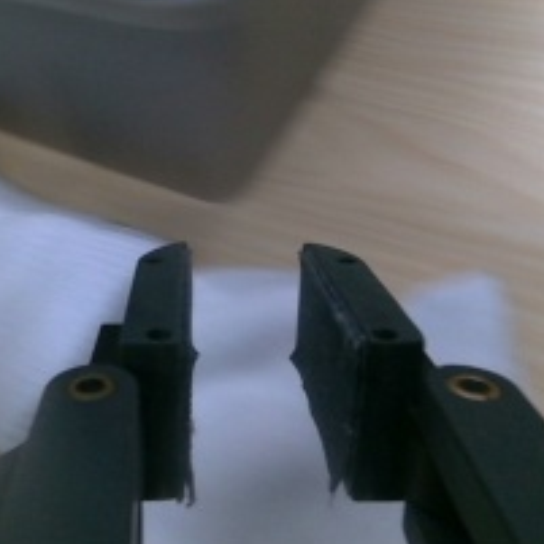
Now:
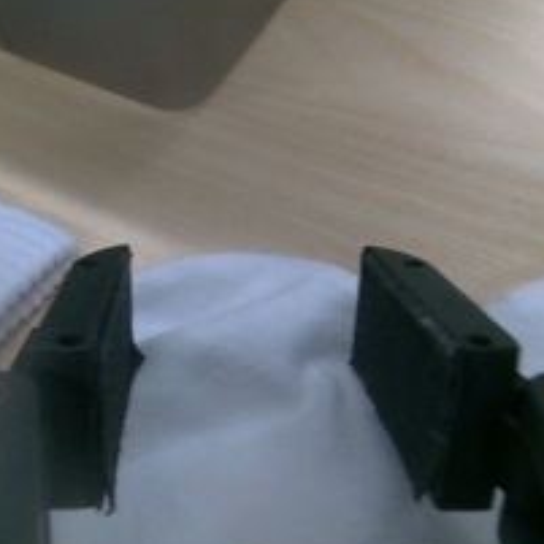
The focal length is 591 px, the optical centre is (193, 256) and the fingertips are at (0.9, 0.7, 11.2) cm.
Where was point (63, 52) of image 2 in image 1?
[129, 160]
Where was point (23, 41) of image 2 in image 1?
[98, 153]
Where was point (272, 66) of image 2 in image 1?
[295, 162]
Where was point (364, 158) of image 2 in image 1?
[372, 233]
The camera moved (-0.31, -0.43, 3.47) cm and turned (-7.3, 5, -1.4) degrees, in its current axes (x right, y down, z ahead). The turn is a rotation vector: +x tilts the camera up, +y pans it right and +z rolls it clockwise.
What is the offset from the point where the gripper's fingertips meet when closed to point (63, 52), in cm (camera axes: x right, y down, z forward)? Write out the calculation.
Same point in image 1: (129, 160)
Lens distortion: small
With the camera's turn undone = (129, 160) rotated by (7.3, -5, 1.4) degrees = (77, 76)
Parallax in y = 76 - 52 = 24 px
Pixels from centre = 76 - 256 = -180 px
Depth = (focal length · move down - pixels from centre · move ahead) / parallax = (591 · (-0.43) - (-180) · 3.47) / 24 = (-254.13 - (-624.6)) / 24 = 370.47 / 24 = 15.4 cm
Right of the camera = (x - centre x) · depth / focal length = (63 - 193) · 15.4 / 591 = -3.4 cm
Down from the camera = (y - centre y) · depth / focal length = (52 - 256) · 15.4 / 591 = -5.3 cm
From the fingertips = (right, down, depth) - fingertips = (-3.4, -5.3, 15.4) - (0.9, 0.7, 11.2) = (-4.3, -6.0, 4.2) cm
Between the fingers? no
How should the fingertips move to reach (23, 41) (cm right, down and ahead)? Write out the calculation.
Same point in image 1: (98, 153)
Lens distortion: small
With the camera's turn undone = (98, 153) rotated by (7.3, -5, 1.4) degrees = (44, 67)
Parallax in y = 67 - 41 = 26 px
Pixels from centre = 67 - 256 = -189 px
Depth = (focal length · move down - pixels from centre · move ahead) / parallax = (591 · (-0.43) - (-189) · 3.47) / 26 = (-254.13 - (-655.83)) / 26 = 401.7 / 26 = 15.4 cm
Right of the camera = (x - centre x) · depth / focal length = (23 - 193) · 15.4 / 591 = -4.4 cm
Down from the camera = (y - centre y) · depth / focal length = (41 - 256) · 15.4 / 591 = -5.6 cm
From the fingertips = (right, down, depth) - fingertips = (-4.4, -5.6, 15.4) - (0.9, 0.7, 11.2) = (-5.3, -6.3, 4.2) cm
Between the fingers? no
